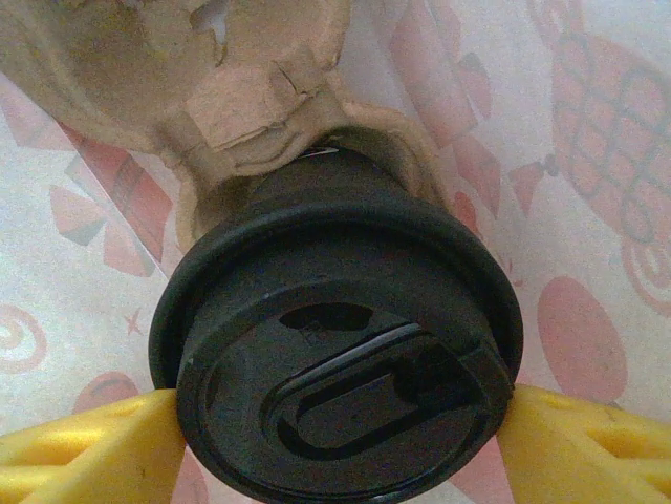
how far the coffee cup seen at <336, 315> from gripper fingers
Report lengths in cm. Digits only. 2.8
